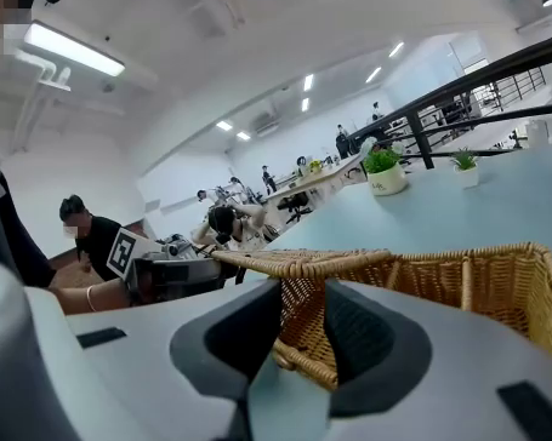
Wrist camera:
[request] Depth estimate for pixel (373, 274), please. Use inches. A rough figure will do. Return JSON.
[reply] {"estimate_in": 7}
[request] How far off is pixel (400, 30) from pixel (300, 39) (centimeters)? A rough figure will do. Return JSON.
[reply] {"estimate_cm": 187}
